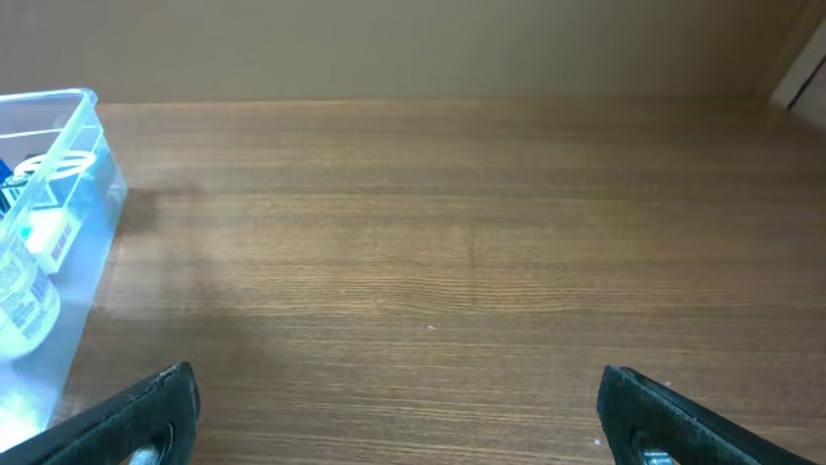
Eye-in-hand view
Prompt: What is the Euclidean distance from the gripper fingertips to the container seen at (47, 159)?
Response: 311mm

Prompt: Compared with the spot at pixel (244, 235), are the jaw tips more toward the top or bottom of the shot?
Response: bottom

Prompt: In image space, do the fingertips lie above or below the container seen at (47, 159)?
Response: below

